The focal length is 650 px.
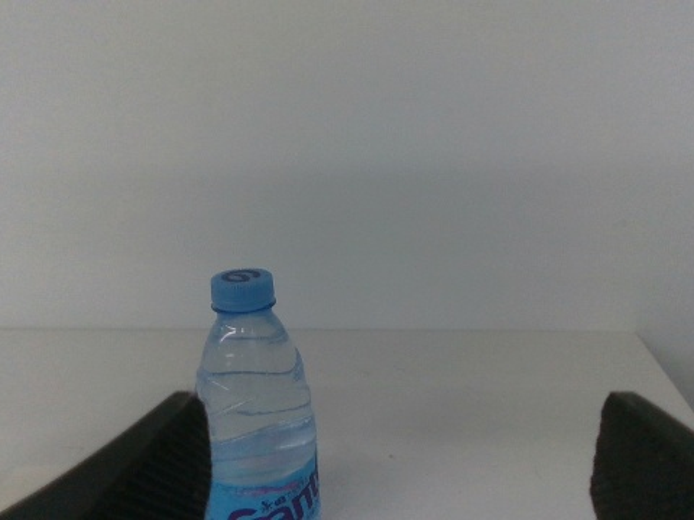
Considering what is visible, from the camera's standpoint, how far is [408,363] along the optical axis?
1.970 ft

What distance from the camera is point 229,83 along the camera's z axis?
0.615 meters

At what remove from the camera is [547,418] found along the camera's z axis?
50.5 cm

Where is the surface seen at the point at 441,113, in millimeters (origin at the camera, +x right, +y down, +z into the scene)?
(88, -136, 602)

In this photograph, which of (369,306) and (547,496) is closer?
(547,496)

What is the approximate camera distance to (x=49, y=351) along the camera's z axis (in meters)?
0.633

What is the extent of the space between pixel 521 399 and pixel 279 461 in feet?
0.874

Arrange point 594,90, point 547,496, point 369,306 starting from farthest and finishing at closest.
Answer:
1. point 369,306
2. point 594,90
3. point 547,496

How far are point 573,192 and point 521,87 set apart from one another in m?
0.111

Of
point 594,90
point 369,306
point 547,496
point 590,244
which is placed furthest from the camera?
point 369,306

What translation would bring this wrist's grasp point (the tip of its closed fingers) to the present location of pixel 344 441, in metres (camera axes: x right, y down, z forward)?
(-0.012, 0.101, 0.362)

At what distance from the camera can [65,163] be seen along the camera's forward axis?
2.165 feet

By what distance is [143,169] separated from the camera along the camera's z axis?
653 mm

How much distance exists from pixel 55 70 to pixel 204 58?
0.474 ft

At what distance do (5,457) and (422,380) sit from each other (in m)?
0.322

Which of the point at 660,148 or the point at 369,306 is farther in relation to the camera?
the point at 369,306

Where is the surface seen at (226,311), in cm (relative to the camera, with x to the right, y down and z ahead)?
(-5.9, 2.5, 32.1)

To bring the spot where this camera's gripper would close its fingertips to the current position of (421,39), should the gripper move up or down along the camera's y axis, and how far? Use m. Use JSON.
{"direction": "up", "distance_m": 0.228}

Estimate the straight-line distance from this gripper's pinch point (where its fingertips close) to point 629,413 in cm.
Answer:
3.8

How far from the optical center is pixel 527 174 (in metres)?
0.611

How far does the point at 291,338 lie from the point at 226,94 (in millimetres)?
243

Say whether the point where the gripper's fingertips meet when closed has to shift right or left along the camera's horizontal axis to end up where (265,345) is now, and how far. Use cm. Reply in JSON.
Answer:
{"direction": "left", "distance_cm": 5.1}

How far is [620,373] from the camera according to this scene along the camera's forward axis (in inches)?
22.43

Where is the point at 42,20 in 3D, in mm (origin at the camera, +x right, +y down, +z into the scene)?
(-280, -221, 616)

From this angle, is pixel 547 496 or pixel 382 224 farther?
pixel 382 224

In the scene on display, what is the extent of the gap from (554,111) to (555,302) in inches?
7.39

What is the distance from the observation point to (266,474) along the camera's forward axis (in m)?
0.331
